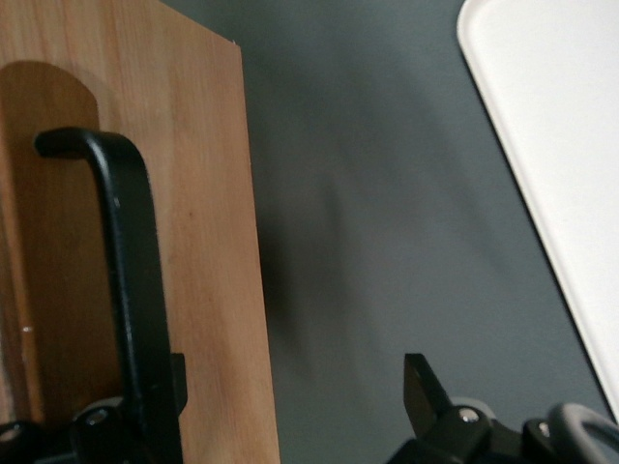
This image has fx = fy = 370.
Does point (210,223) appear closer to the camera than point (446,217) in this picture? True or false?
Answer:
True.
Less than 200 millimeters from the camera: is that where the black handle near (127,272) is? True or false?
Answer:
True.
